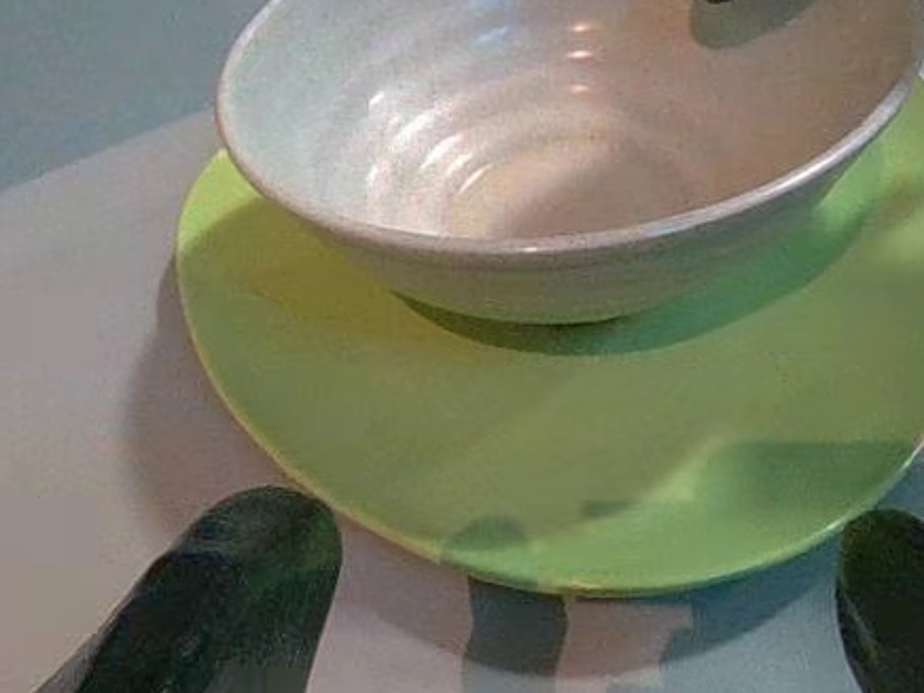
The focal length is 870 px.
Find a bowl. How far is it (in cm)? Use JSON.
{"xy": [543, 136], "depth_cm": 23.4}
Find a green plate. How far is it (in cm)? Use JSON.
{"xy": [681, 443], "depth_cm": 18.0}
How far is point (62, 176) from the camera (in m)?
0.279
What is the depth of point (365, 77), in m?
0.222
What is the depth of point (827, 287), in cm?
19.9
